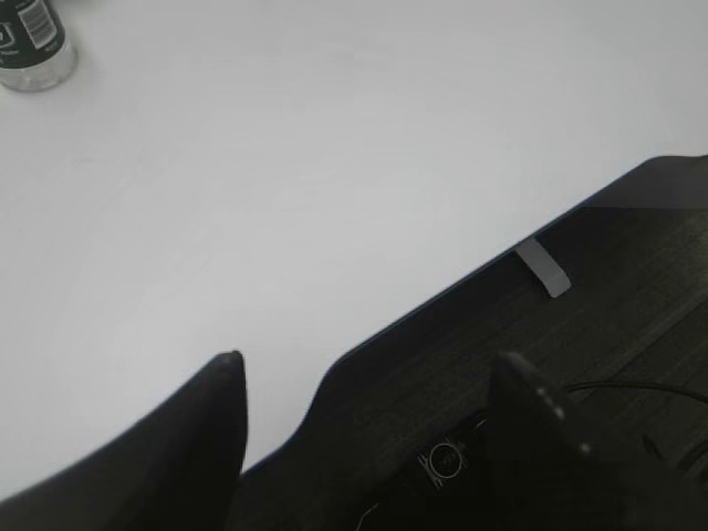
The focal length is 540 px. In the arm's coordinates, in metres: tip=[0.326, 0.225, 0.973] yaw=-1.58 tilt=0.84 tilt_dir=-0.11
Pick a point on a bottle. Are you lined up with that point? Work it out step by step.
Bottle: at (38, 54)
Spot straight below the gripper: (295, 506)
Offset right in the image ≈ -0.202 m
Offset up in the image ≈ 0.257 m
Image right, in the arm's axes = (cos(yaw), sin(yaw)) = (cos(-1.58), sin(-1.58)) = (-0.009, -1.000)
Image up, in the arm's axes = (-sin(yaw), cos(yaw)) = (1.000, -0.009)
Move = offset right × image right + offset up × image up = -0.202 × (-0.009, -1.000) + 0.257 × (1.000, -0.009) = (0.259, 0.200) m
Goal = tip + move = (0.326, 0.225) + (0.259, 0.200) = (0.585, 0.425) m
Distance to move = √(0.259² + 0.200²) = 0.327 m
Lined up (within 0.02 m)? 0.327 ≥ 0.02, so no
